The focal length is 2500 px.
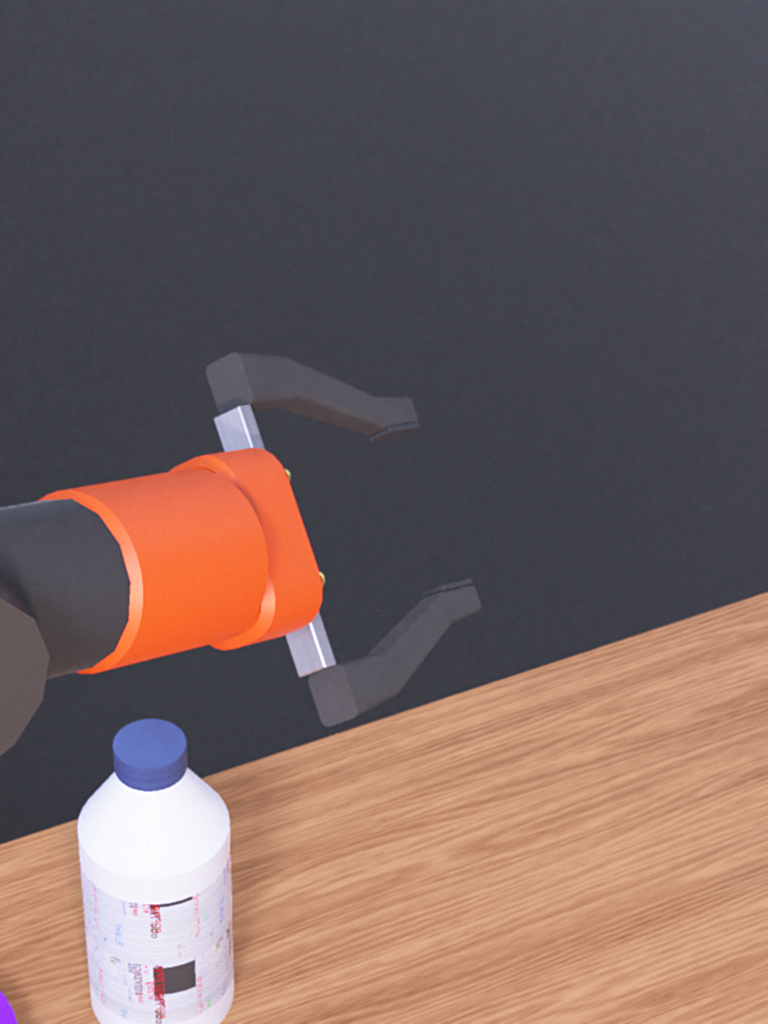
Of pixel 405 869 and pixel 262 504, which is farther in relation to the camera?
pixel 405 869

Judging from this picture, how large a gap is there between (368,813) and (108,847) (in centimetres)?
20.7

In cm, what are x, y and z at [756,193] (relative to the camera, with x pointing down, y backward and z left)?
(-37.6, -295.3, -43.9)

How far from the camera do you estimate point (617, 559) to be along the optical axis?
2.400 metres

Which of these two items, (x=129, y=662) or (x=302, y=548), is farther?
(x=302, y=548)

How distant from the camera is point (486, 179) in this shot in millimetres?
2967

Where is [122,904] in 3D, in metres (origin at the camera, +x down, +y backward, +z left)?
(0.164, -1.043, 0.109)

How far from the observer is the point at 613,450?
2.540 metres

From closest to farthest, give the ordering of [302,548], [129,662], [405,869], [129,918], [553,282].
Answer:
[129,662], [302,548], [129,918], [405,869], [553,282]

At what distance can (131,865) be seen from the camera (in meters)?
1.031

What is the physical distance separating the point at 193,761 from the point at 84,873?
1115 millimetres

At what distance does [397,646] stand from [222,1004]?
34.9 centimetres

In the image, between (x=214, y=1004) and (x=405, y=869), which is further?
(x=405, y=869)

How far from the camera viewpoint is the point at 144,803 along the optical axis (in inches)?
40.47

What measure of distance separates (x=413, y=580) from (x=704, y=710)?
1.102 m

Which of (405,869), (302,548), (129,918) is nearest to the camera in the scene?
(302,548)

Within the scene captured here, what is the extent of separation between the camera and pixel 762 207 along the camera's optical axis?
9.605 feet

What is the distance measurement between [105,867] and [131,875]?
12mm

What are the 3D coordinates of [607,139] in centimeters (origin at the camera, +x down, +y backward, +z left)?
(-45.3, -304.9, -27.2)

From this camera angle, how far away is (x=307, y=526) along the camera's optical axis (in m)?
2.432

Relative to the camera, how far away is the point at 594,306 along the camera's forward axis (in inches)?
108.36

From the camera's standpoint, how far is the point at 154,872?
103.1 centimetres
